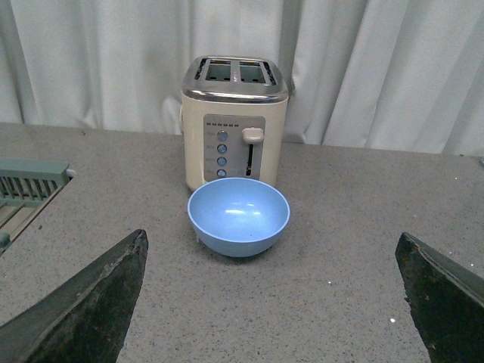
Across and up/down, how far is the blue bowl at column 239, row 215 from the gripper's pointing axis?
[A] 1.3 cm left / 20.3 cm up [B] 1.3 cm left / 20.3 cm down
B
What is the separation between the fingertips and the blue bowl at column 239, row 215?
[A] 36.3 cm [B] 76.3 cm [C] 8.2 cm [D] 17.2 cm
A
